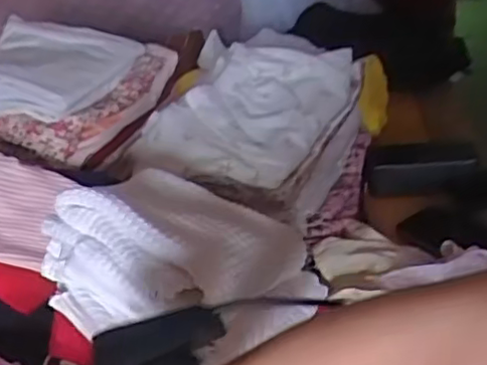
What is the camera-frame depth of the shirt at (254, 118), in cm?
79.3
